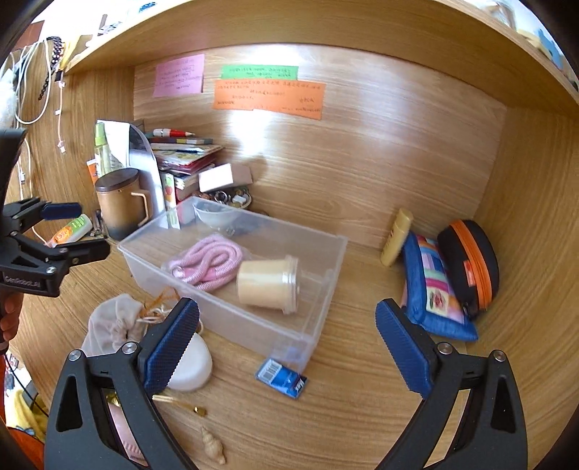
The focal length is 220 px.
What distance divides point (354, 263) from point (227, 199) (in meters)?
0.246

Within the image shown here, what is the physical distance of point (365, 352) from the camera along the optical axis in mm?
232

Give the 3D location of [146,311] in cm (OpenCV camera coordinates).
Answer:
(-15.8, 8.1, 20.9)

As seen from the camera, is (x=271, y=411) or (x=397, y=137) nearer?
(x=271, y=411)

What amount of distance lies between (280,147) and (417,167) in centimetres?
23.9

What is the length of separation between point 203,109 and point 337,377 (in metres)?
0.492

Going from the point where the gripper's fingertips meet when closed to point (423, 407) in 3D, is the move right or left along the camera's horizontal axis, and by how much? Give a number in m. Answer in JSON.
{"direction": "right", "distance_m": 0.038}

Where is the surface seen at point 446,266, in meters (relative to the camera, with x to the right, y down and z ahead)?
(0.242, 0.040, 0.273)

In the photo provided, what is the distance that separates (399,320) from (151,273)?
0.233 metres

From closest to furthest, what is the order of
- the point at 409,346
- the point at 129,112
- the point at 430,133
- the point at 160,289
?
the point at 409,346 → the point at 160,289 → the point at 430,133 → the point at 129,112

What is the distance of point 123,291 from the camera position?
0.254 m

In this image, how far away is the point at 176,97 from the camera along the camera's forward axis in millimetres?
365

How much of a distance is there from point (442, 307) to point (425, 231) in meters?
0.179

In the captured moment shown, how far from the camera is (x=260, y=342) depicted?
0.646 feet

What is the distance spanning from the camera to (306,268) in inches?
13.14

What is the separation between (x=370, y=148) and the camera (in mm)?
324

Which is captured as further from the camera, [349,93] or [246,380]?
[349,93]

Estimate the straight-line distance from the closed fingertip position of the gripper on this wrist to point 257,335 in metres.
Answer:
0.082

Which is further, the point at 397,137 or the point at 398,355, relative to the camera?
the point at 397,137

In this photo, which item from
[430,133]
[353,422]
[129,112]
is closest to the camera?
[353,422]

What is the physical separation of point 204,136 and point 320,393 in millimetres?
471

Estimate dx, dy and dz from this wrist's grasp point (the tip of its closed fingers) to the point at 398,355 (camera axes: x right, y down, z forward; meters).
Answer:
(0.047, 0.013, -0.051)

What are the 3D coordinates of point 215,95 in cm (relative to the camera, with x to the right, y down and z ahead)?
(-13.4, -27.6, 34.7)

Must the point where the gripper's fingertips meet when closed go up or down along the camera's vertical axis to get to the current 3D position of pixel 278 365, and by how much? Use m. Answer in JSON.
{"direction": "down", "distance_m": 0.093}

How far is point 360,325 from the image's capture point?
0.870 feet

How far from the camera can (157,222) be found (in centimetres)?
28.5

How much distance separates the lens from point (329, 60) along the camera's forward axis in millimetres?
261
